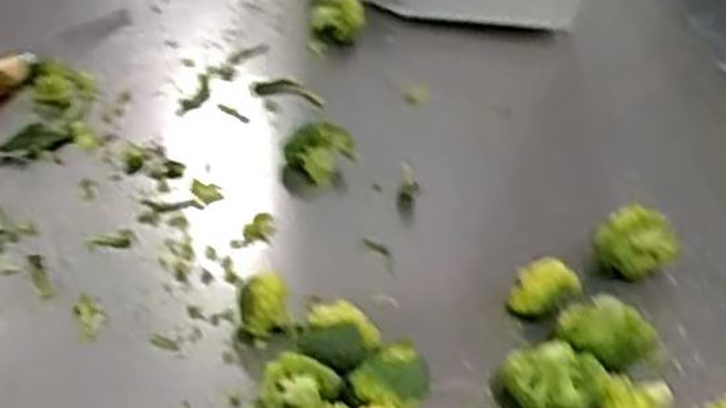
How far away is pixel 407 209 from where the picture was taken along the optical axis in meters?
0.772

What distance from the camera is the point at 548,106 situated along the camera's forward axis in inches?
33.06

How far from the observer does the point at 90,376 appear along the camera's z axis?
2.008ft

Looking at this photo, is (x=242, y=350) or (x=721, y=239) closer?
(x=242, y=350)

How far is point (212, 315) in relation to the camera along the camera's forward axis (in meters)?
0.658

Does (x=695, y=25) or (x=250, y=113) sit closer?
(x=250, y=113)

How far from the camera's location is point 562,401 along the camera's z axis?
632 mm

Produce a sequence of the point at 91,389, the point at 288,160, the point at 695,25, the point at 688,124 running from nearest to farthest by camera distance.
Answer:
1. the point at 91,389
2. the point at 288,160
3. the point at 688,124
4. the point at 695,25

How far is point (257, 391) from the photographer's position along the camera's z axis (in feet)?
2.021

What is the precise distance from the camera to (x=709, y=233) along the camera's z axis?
82.4 centimetres

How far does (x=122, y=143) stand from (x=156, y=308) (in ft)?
0.519

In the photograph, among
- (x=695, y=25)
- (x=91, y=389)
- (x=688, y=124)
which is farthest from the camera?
(x=695, y=25)

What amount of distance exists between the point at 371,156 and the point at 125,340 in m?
0.267

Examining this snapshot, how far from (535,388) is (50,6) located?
600 mm

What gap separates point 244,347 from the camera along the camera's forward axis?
2.136 ft

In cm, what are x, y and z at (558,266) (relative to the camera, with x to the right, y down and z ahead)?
(13.7, 4.4, 69.8)

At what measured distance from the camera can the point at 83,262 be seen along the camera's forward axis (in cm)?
67.5

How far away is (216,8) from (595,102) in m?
0.347

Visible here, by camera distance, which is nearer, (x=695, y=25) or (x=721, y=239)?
(x=721, y=239)

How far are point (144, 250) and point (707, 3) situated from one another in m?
0.655

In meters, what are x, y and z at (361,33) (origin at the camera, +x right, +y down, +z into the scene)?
(-0.002, -0.157, 0.898)

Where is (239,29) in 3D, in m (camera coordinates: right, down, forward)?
(-0.110, -0.155, 0.861)

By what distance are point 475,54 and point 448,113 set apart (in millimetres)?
76
